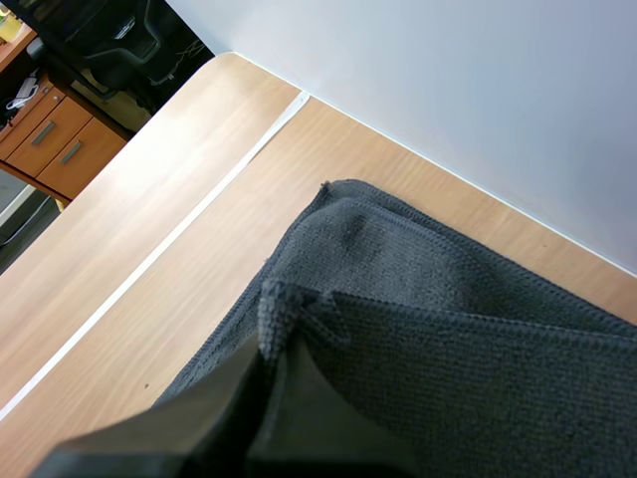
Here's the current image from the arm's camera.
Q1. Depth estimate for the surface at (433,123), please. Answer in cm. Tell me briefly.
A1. Relative to the camera, the surface at (433,123) sits at a depth of 18.4 centimetres.

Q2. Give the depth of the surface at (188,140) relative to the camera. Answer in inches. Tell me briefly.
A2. The surface at (188,140) is at a depth of 15.7 inches.

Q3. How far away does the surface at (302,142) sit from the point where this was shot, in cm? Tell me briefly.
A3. The distance from the camera to the surface at (302,142) is 30.2 centimetres.

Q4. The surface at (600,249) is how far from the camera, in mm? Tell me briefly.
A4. Relative to the camera, the surface at (600,249) sits at a depth of 158 millimetres.

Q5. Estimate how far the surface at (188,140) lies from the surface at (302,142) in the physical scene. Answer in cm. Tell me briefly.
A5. The Euclidean distance from the surface at (302,142) to the surface at (188,140) measures 15.9 centimetres.

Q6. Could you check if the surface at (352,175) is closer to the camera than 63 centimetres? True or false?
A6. True.

